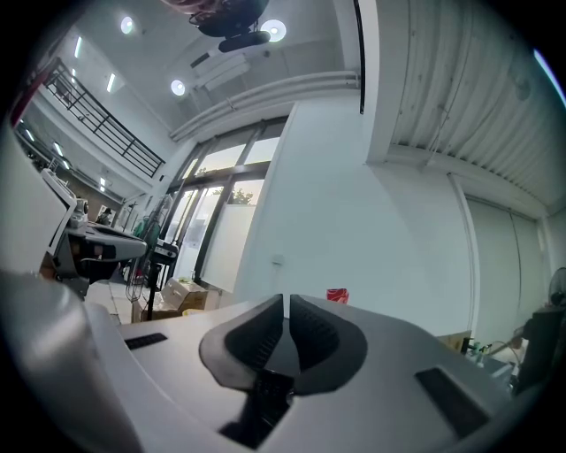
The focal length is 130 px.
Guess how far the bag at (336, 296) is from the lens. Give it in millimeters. 439 mm
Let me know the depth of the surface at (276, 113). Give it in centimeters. 284.7 cm
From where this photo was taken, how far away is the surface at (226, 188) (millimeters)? 2334 mm
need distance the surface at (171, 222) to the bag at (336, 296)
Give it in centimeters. 363.1 cm
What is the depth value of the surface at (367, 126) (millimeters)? 1158 mm
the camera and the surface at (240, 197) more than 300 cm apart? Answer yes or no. no
